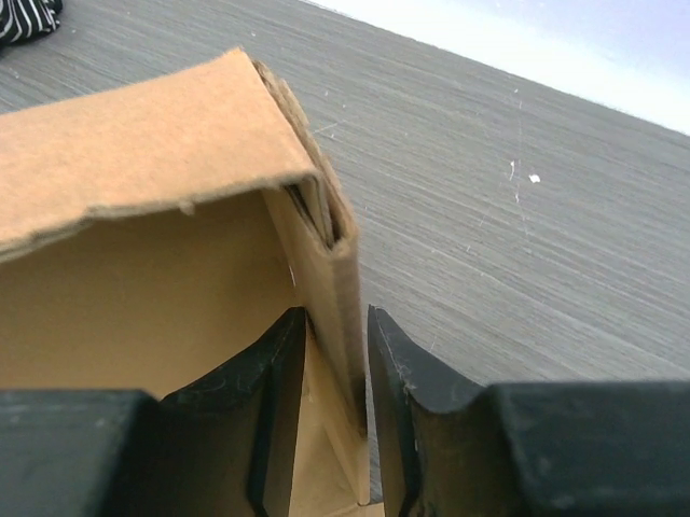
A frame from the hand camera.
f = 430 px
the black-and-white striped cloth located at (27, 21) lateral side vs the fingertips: left
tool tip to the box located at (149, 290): 8.7 centimeters
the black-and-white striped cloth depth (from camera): 37.5 centimeters
